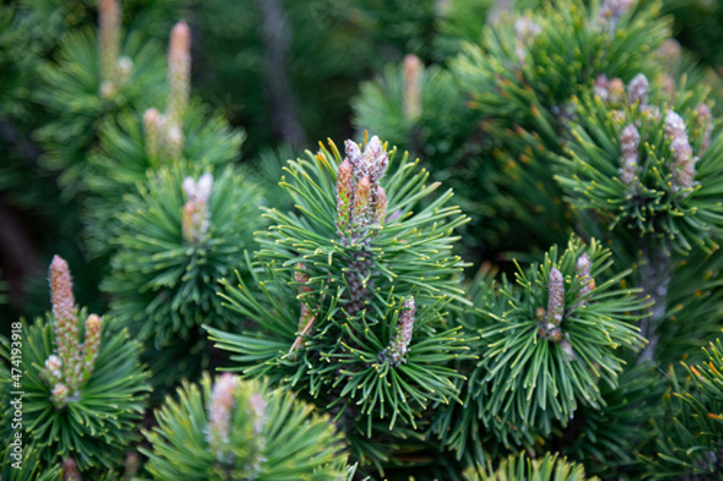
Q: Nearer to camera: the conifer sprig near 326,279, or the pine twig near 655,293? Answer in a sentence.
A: The conifer sprig is closer.
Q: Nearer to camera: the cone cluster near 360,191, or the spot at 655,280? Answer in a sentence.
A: The cone cluster near 360,191 is closer.
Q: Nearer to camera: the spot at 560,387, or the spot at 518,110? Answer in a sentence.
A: The spot at 560,387 is closer.
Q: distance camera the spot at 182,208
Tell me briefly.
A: Maybe 16.7 inches.
